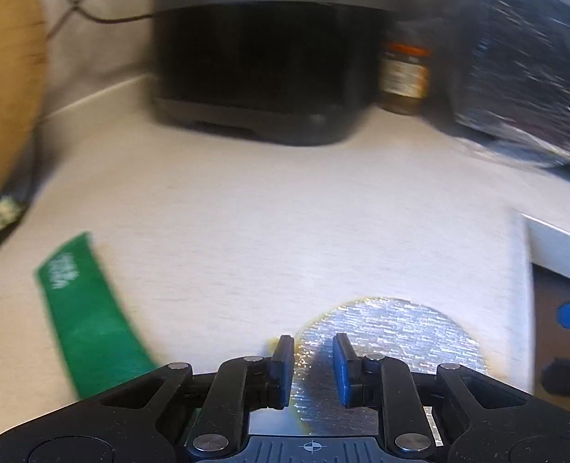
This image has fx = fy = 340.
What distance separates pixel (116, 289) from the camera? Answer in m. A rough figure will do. approx. 0.21 metres
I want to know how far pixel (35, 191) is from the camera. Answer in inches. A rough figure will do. approx. 13 inches
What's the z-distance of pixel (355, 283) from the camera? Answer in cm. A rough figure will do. approx. 22 centimetres
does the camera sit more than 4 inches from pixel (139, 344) yes
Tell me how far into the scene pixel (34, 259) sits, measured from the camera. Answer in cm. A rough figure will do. approx. 24 centimetres
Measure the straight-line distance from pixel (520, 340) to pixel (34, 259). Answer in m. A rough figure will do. approx. 0.38 metres
